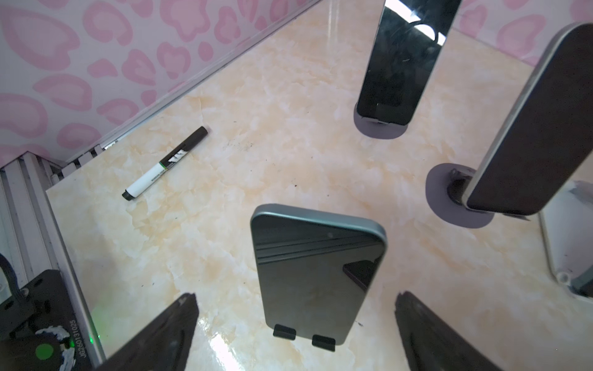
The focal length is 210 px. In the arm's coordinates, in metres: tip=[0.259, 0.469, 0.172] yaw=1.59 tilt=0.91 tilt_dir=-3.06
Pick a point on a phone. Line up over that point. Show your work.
Phone: pixel (414, 25)
Going straight down, the gripper lands at: (302, 300)
Gap right in the picture ≈ 0.123 m
Gap up in the picture ≈ 0.243 m
Picture right, in the arm's axes = (cos(yaw), sin(yaw)) = (cos(1.59), sin(1.59)) = (-0.019, 1.000)
Picture up, in the arm's axes = (-sin(yaw), cos(yaw)) = (-1.000, -0.019)
Move = gap right × picture right + gap up × picture up = 0.123 × (-0.019, 1.000) + 0.243 × (-1.000, -0.019) = (-0.245, 0.118) m
Goal = tip + move = (0.259, 0.469) + (-0.245, 0.118) = (0.014, 0.587) m
Distance to move = √((-0.245)² + 0.118²) = 0.272 m
Lined up already (within 0.02 m)? 0.272 ≥ 0.02, so no
